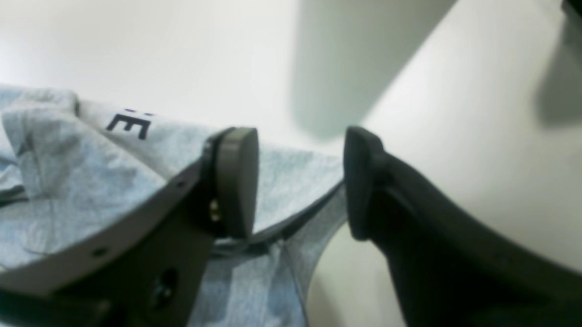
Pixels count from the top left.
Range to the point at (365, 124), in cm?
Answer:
22.8 centimetres
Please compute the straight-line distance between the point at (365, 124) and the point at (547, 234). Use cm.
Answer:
16.0 centimetres
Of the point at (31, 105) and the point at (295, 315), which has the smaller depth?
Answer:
the point at (295, 315)
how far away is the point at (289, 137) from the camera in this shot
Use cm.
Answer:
23.3 centimetres
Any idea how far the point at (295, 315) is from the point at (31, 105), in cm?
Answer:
27.2 centimetres
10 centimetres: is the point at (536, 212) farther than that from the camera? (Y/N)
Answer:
Y
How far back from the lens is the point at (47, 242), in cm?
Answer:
23.9 centimetres
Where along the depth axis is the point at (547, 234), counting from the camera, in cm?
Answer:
19.6 centimetres
